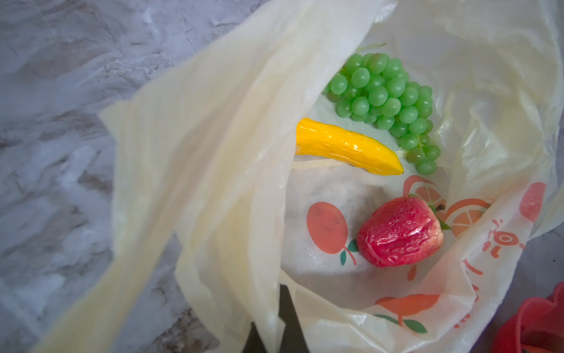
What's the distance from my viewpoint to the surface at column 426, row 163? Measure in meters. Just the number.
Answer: 0.22
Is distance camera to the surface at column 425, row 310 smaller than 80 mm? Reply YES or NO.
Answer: NO
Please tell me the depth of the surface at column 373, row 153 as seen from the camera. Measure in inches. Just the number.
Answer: 7
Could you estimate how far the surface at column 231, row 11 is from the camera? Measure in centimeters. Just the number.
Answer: 24
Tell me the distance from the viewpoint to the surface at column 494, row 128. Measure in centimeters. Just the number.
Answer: 18
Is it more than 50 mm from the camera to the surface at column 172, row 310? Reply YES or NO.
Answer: YES
